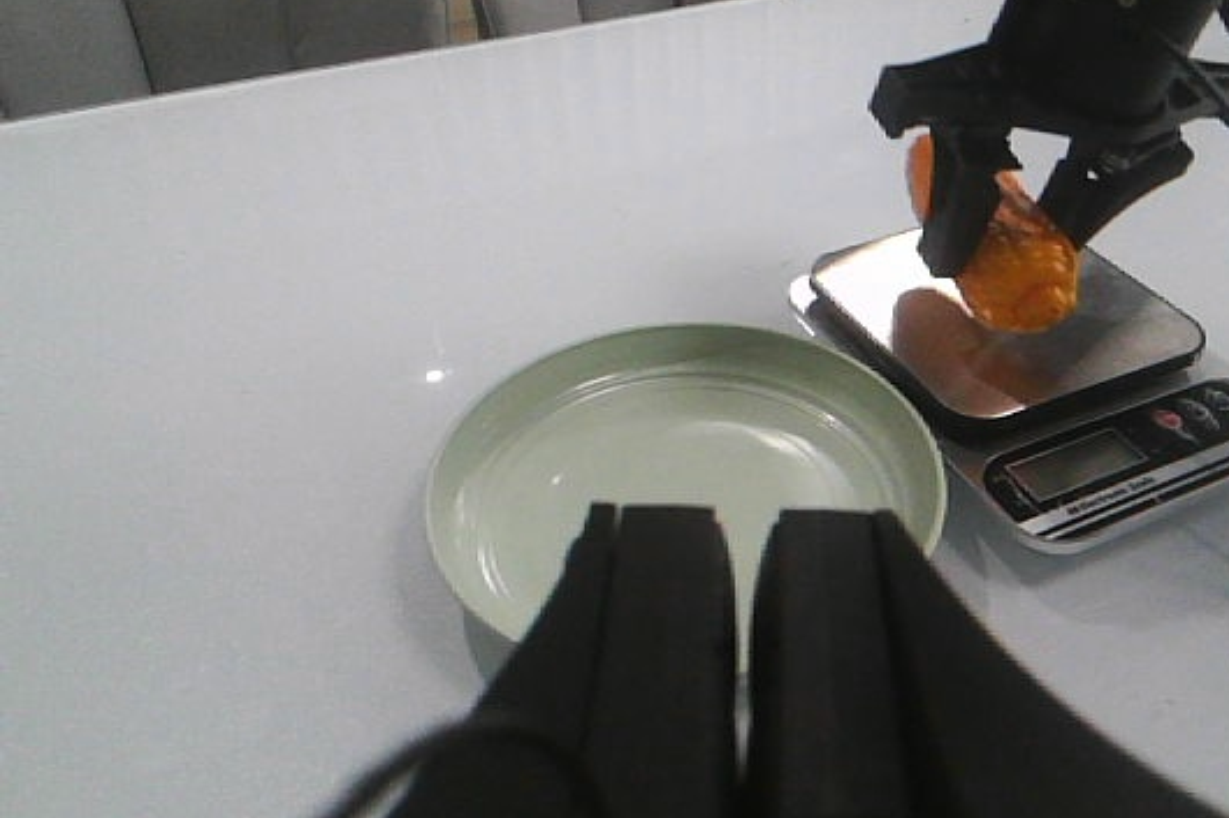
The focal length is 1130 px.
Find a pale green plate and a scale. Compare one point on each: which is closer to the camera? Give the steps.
Pale green plate: pixel (557, 492), depth ≈ 45.3 cm
Scale: pixel (1139, 318), depth ≈ 50.5 cm
Depths: 45.3 < 50.5
Closer: pale green plate
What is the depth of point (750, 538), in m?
0.436
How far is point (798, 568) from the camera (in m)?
0.101
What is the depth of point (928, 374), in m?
0.469
